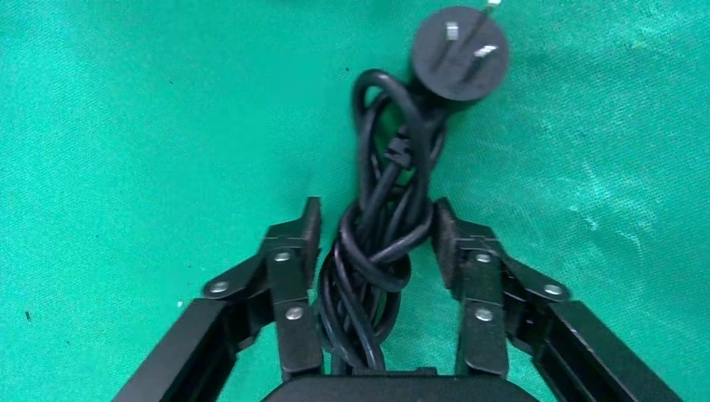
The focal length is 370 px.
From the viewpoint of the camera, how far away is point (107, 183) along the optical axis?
0.194m

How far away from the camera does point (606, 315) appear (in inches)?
6.18

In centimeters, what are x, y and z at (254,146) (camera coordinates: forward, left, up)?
(17.7, 5.0, 2.9)

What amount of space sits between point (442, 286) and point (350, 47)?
0.384 feet

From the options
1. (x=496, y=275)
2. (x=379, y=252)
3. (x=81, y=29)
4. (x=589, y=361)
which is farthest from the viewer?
(x=81, y=29)

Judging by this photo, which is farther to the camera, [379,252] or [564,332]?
[379,252]

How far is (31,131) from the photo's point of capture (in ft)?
0.652

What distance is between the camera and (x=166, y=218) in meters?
0.190

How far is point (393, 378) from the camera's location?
72 millimetres

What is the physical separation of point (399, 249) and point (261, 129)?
0.088 m

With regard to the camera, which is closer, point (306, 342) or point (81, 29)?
point (306, 342)

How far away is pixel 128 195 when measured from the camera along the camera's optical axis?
0.193m

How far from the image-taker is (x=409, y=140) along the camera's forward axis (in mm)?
145

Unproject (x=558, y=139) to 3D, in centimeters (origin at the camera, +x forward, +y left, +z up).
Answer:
(15.4, -8.6, 2.8)

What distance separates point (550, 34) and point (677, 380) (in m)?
0.156

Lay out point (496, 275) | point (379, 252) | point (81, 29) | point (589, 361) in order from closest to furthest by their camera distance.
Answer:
point (589, 361) → point (496, 275) → point (379, 252) → point (81, 29)

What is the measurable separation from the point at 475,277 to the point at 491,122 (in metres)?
0.075

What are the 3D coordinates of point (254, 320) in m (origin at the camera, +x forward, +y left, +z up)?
(0.117, 0.032, -0.037)

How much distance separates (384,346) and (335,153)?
9.6 centimetres

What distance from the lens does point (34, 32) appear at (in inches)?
7.51

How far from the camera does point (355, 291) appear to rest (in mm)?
151

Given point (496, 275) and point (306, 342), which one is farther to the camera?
point (496, 275)

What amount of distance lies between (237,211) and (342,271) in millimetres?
68
